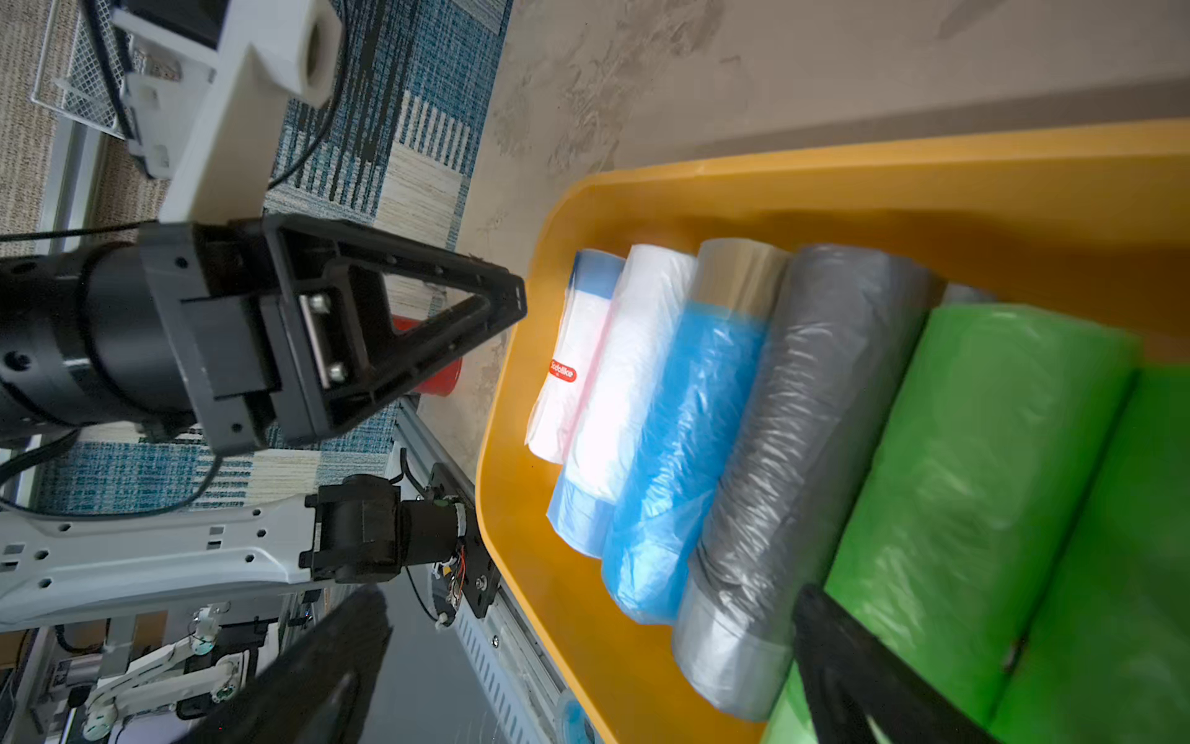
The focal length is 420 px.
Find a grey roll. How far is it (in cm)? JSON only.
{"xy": [791, 451], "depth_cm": 13.6}
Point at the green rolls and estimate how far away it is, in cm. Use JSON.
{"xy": [977, 491], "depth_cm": 10.4}
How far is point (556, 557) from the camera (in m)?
0.282
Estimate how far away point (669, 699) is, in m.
0.199
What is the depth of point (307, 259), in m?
0.127
